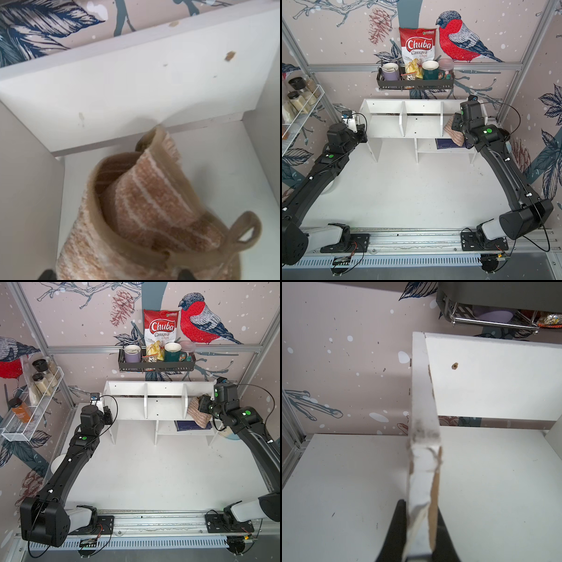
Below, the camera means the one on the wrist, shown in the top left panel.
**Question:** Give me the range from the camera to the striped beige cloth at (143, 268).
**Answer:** 12.5 centimeters

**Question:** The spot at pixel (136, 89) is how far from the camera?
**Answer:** 17.0 centimeters

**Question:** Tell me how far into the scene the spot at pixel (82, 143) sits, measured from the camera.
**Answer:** 20.7 centimeters

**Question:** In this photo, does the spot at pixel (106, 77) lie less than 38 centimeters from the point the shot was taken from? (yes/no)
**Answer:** Yes

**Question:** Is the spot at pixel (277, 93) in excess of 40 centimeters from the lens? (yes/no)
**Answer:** No

